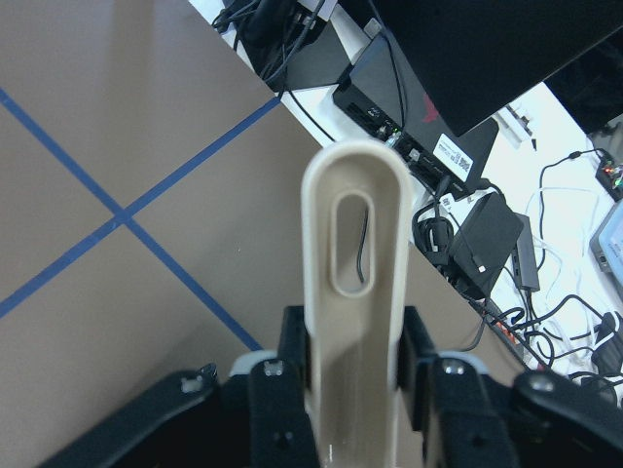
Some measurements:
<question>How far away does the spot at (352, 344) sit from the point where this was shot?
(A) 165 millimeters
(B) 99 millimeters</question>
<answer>(A) 165 millimeters</answer>
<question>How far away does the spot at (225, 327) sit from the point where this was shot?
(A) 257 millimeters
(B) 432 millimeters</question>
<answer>(B) 432 millimeters</answer>
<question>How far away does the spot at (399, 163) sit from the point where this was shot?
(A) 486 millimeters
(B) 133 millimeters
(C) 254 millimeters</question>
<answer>(B) 133 millimeters</answer>
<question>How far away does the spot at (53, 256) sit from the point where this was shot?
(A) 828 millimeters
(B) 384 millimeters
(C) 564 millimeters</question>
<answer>(B) 384 millimeters</answer>
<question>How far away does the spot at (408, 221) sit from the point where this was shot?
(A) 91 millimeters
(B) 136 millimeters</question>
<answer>(B) 136 millimeters</answer>
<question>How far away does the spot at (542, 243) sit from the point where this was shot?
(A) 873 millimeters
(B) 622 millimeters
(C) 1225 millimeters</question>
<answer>(A) 873 millimeters</answer>
